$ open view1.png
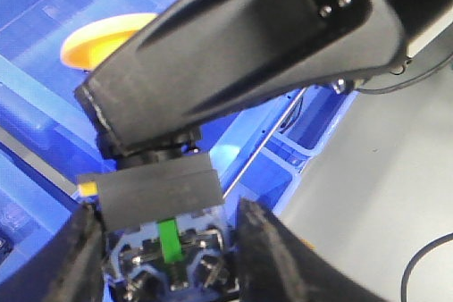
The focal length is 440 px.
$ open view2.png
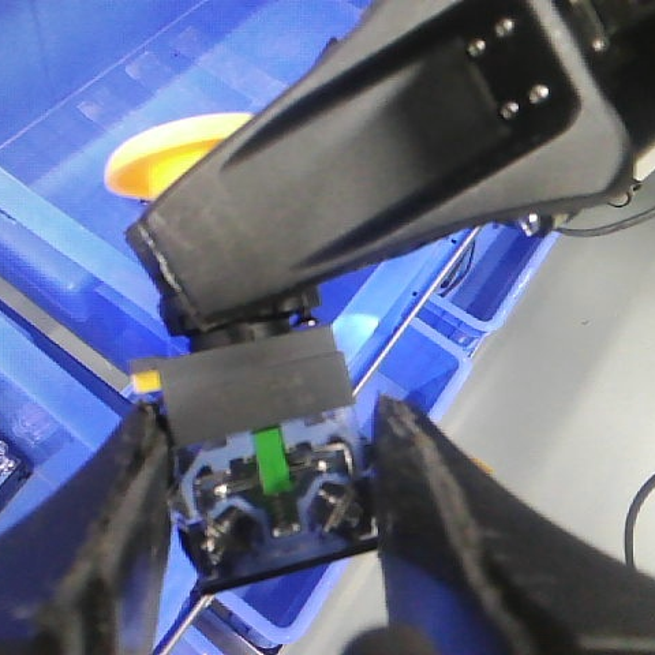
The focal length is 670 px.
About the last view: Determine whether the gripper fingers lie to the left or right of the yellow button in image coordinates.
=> right
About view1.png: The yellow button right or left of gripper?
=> left
